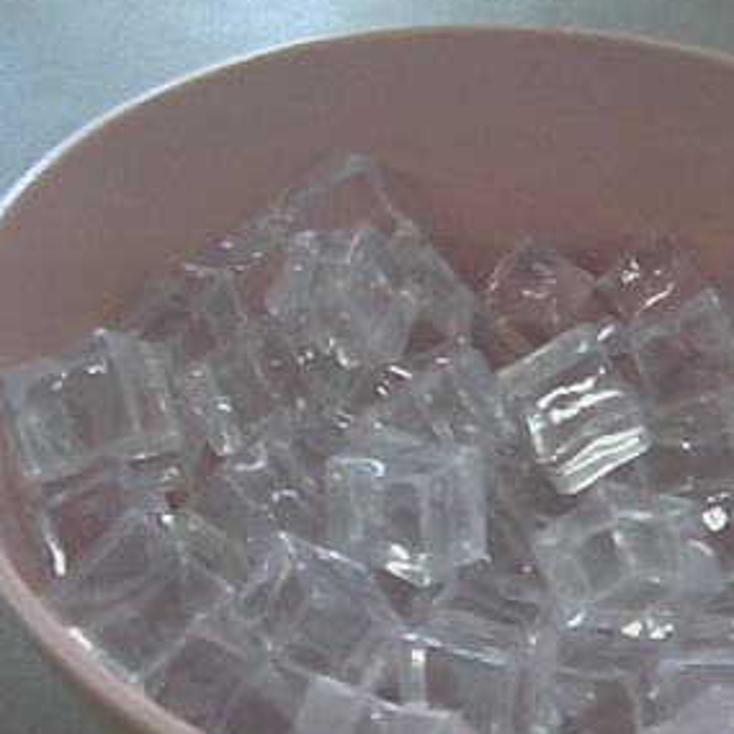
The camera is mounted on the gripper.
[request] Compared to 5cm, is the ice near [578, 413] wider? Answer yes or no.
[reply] No
